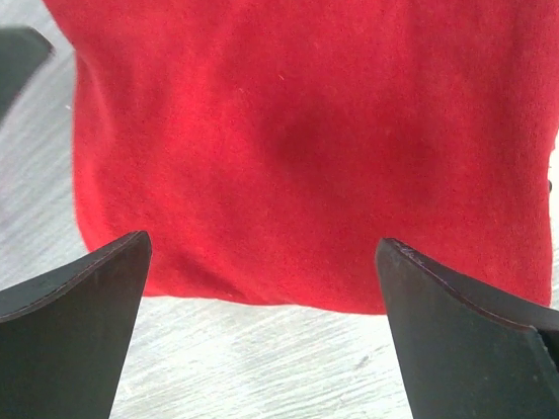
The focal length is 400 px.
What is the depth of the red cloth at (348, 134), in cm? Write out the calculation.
Real span: about 22.2 cm
Endpoints: (74, 134), (555, 134)
Span in pixels = 555 - 74 = 481 px
Depth = focal length * real span / span in pixels = 400 * 22.2 / 481 = 18.5 cm
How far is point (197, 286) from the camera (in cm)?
22.7
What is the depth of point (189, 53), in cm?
19.2
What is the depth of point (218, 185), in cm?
20.4
